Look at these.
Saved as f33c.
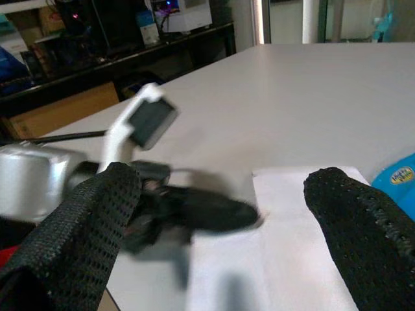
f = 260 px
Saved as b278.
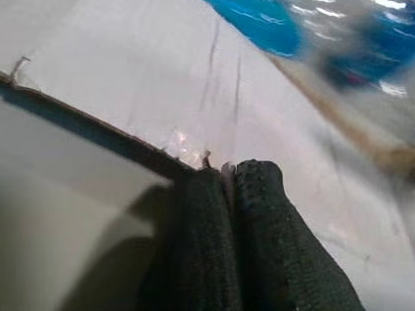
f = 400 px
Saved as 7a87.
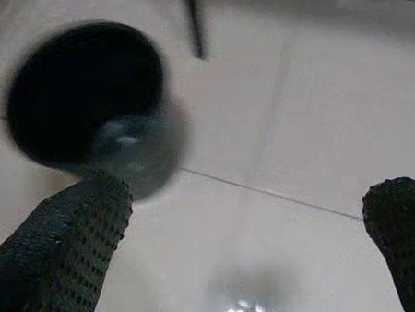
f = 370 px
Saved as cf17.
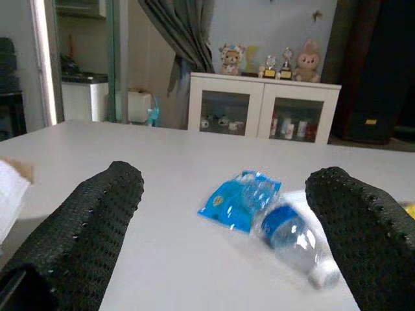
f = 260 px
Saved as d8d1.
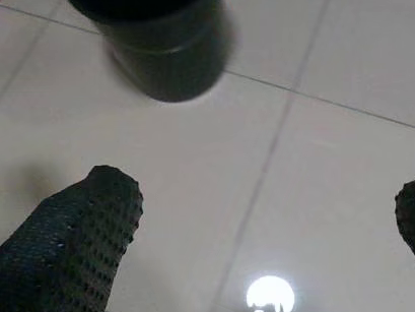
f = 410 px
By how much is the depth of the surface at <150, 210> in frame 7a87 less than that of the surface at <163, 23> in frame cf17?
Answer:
73.5 centimetres
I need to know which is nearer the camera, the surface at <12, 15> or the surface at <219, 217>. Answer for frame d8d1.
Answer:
the surface at <219, 217>
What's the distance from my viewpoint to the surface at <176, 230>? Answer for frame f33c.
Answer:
21.9 centimetres
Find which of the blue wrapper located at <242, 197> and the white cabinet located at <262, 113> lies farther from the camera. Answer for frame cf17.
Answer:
the white cabinet
